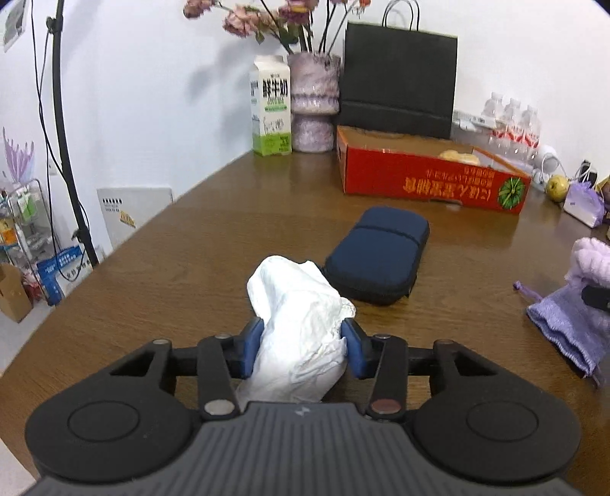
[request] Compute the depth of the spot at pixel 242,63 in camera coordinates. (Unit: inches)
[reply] about 25.3 in
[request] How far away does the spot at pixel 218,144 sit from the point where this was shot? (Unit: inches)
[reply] about 30.9 in
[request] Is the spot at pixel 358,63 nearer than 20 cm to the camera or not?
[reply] no
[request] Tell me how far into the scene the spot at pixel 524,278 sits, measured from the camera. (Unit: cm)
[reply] about 23.7 cm
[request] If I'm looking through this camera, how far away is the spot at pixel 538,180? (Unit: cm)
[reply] about 57.2 cm
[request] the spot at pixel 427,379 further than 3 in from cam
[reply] yes
